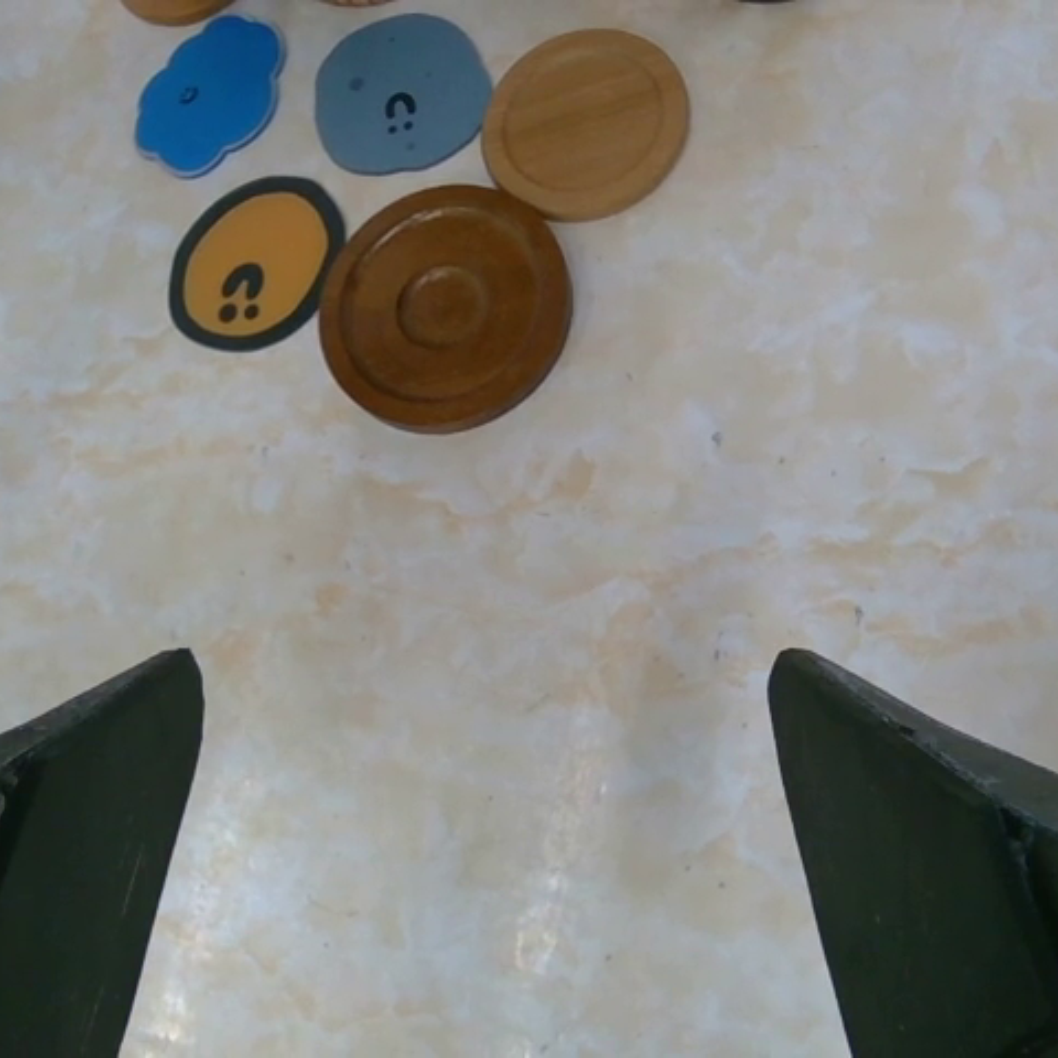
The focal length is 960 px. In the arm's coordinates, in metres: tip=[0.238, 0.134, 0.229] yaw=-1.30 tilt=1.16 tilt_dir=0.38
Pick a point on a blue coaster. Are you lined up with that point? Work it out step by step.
Blue coaster: pixel (402, 82)
Spot straight below the gripper: (636, 750)
Error right in the image ≈ -0.095 m
Error up in the image ≈ 0.301 m
Image right, in the arm's axes = (cos(yaw), sin(yaw)) = (cos(-1.30), sin(-1.30)) = (0.267, -0.964)
Image up, in the arm's axes = (-sin(yaw), cos(yaw)) = (0.964, 0.267)
Move = error right * image right + error up * image up = -0.095 * (0.267, -0.964) + 0.301 * (0.964, 0.267) = (0.265, 0.172) m
New position = tip + move = (0.238, 0.134) + (0.265, 0.172) = (0.503, 0.306) m
Length of the move = sqrt(0.265^2 + 0.172^2) = 0.316 m
Lined up (within 0.02 m)? 0.316 >= 0.02, so no
